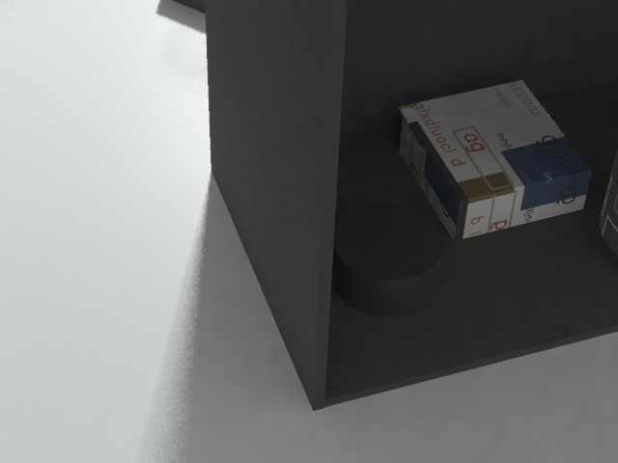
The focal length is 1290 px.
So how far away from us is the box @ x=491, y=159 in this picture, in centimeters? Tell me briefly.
The camera is separated from the box @ x=491, y=159 by 65 cm.

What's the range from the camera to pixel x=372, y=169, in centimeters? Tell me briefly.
Looking through the camera, pixel x=372, y=169 is about 68 cm away.

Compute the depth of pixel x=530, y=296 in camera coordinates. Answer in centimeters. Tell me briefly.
From the lens, pixel x=530, y=296 is about 62 cm away.

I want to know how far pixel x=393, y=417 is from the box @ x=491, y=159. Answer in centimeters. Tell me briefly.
Straight-line distance, pixel x=393, y=417 to the box @ x=491, y=159: 15 cm.

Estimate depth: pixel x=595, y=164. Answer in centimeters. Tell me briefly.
From the lens, pixel x=595, y=164 is about 69 cm away.

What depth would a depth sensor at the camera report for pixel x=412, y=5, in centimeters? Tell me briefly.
By my estimate, pixel x=412, y=5 is 65 cm from the camera.

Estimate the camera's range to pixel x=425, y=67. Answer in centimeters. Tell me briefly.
The range from the camera to pixel x=425, y=67 is 68 cm.

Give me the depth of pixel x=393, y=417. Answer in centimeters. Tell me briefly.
The camera sees pixel x=393, y=417 at a depth of 57 cm.

